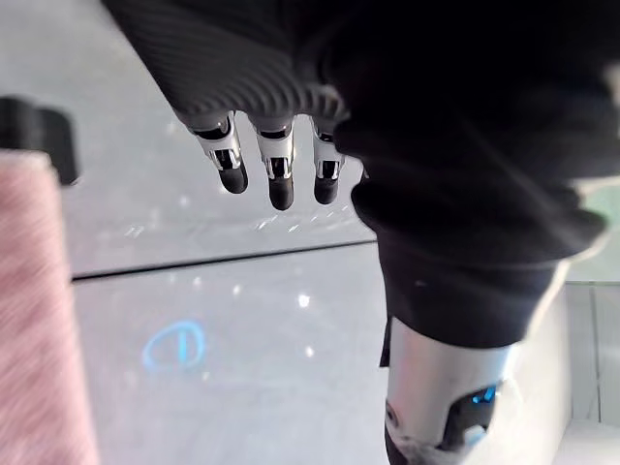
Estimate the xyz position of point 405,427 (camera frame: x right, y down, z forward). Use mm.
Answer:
(26, 55, 88)

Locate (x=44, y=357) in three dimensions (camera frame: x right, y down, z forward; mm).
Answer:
(-173, 72, 185)

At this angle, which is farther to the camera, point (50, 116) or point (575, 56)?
point (50, 116)

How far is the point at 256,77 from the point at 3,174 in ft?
0.75

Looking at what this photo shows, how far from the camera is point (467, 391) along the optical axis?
76 millimetres

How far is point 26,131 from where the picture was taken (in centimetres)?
19.9

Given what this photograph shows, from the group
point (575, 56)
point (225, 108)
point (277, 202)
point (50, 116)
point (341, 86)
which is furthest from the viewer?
point (50, 116)

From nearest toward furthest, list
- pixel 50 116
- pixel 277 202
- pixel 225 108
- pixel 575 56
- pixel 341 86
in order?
pixel 575 56 → pixel 341 86 → pixel 225 108 → pixel 277 202 → pixel 50 116

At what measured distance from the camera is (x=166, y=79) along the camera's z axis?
8.1 cm

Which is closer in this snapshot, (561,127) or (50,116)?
(561,127)

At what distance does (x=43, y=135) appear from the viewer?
21.0cm

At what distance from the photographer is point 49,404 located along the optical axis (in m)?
0.18

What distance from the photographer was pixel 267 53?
0.210 feet

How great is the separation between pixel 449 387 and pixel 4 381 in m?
0.24

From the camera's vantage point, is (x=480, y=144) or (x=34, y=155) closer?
(x=480, y=144)

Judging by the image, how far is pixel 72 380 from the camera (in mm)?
193

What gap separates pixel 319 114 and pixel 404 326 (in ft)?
0.20

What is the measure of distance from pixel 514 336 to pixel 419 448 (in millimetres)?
46

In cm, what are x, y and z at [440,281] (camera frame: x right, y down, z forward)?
(2.7, 0.8, 6.6)

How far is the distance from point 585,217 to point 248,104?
8.3cm

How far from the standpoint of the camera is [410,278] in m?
0.07

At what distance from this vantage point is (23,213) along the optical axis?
0.641 feet

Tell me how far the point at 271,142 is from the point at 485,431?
124mm
